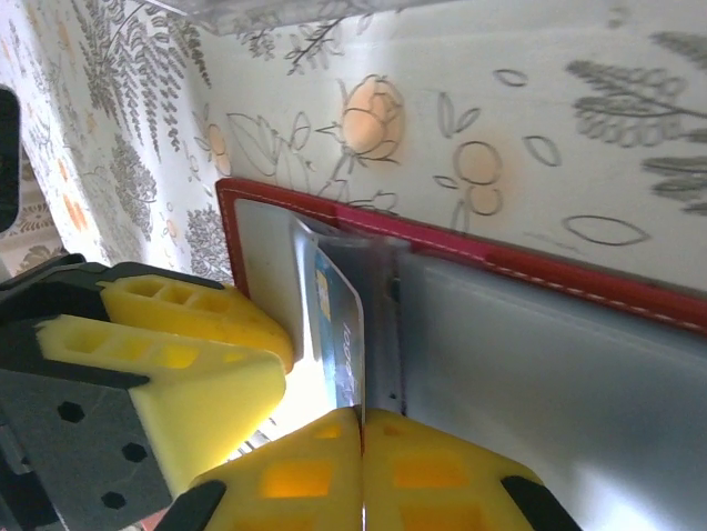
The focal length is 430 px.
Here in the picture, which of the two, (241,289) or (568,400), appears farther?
(241,289)

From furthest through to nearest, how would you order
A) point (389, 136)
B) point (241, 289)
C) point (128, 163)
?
point (128, 163), point (241, 289), point (389, 136)

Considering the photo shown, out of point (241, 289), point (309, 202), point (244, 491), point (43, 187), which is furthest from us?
point (43, 187)

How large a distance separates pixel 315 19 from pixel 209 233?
0.348ft

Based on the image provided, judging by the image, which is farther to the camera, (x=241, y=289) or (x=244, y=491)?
(x=241, y=289)

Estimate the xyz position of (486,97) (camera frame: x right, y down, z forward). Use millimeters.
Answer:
(22, -27, 70)

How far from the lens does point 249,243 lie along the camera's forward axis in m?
0.145

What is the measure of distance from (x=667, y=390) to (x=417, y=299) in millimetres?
45

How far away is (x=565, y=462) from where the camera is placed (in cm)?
7.7

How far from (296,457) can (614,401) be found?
51 millimetres

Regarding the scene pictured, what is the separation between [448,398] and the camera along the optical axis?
0.094 m

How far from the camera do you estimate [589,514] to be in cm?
7.9

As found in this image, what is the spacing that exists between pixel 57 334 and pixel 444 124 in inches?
4.24

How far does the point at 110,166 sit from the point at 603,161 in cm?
26.1

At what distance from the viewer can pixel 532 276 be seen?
7.4 centimetres

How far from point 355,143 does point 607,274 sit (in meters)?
0.057

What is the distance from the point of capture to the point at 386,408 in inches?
4.18

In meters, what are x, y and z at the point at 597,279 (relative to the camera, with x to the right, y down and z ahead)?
(0.038, 0.002, 0.066)

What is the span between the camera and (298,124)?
108mm

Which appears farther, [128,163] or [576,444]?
[128,163]

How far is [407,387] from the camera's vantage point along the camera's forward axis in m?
0.104

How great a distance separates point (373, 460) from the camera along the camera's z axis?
0.068 meters

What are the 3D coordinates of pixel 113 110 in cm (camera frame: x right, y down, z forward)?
(-11.7, -7.5, 21.0)
